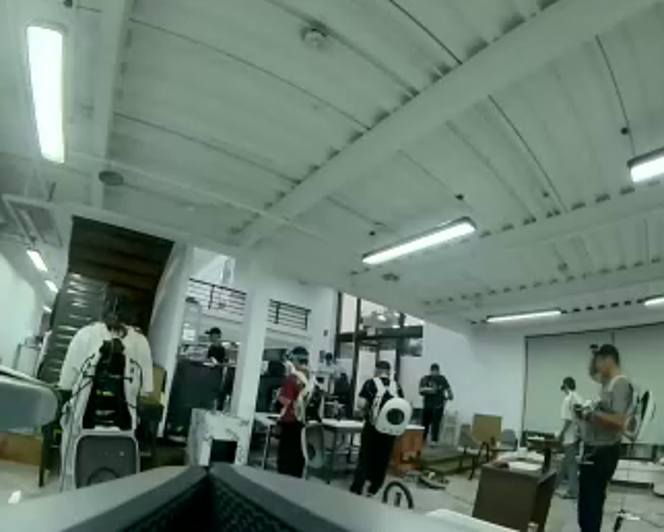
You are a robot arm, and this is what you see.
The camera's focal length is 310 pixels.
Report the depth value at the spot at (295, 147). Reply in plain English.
7.5 feet.
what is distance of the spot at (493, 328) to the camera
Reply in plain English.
Depth: 19.7 feet.
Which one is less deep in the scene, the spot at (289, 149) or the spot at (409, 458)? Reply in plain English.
The nearer one is the spot at (289, 149).
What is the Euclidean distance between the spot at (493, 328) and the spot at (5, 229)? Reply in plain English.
Roughly 27.4 feet.
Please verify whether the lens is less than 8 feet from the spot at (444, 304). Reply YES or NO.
NO
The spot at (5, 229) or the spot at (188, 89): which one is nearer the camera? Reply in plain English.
The spot at (188, 89) is nearer the lens.
